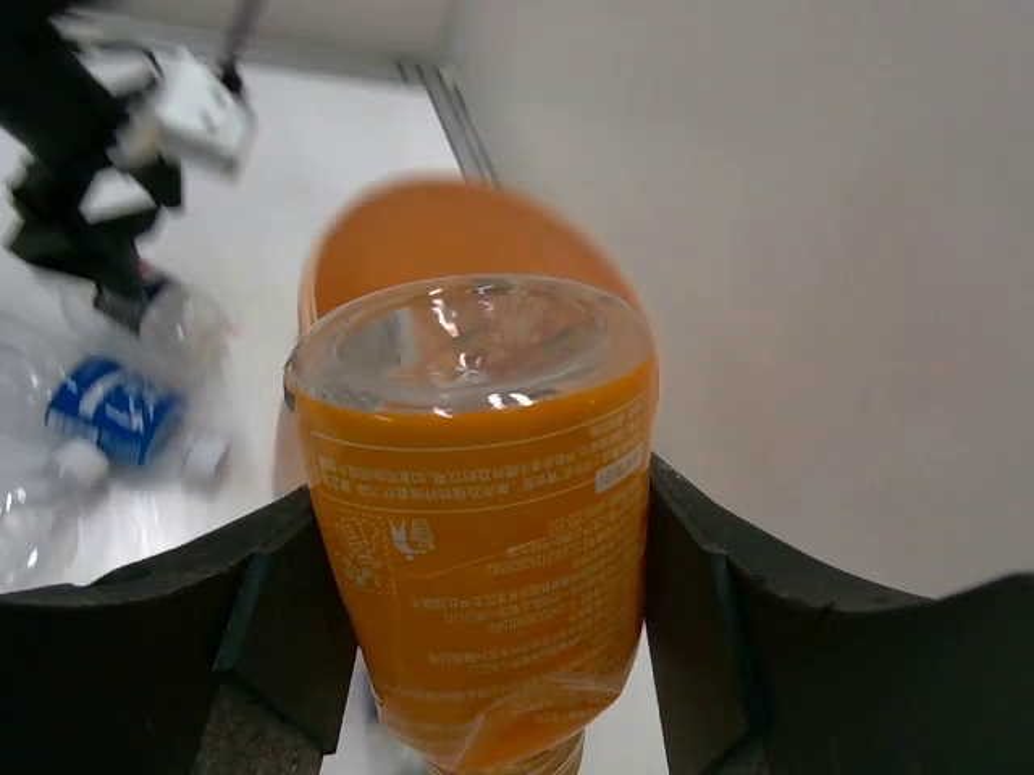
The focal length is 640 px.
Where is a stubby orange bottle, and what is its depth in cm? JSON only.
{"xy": [475, 410], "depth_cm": 8.5}
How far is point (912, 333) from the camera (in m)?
0.437
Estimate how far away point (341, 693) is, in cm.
11.6
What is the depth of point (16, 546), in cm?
42.1
